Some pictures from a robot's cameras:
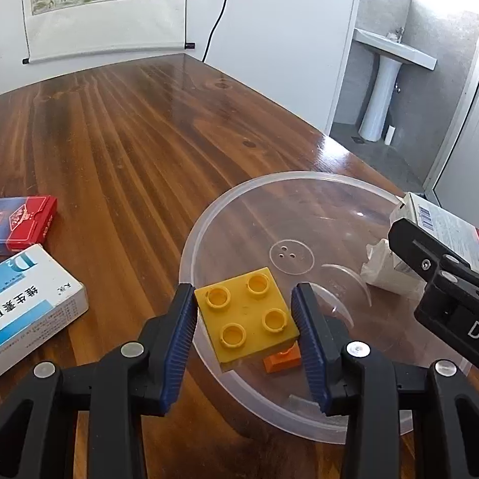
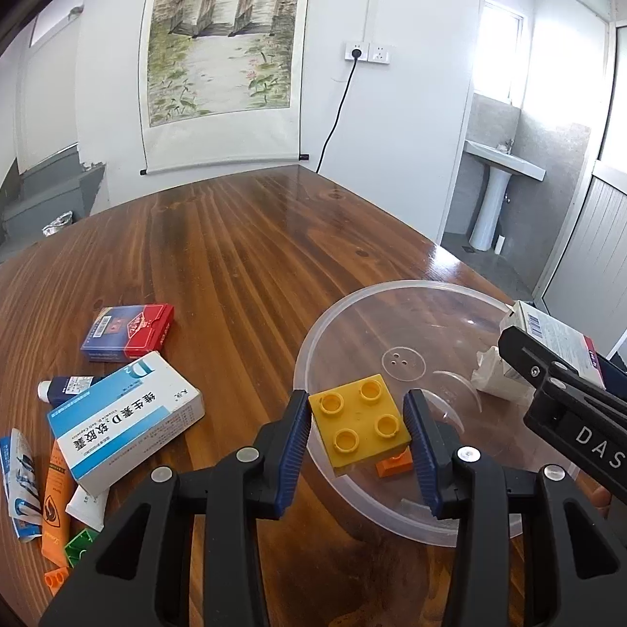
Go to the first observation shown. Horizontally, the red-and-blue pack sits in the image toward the left.
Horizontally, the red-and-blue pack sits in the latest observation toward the left.
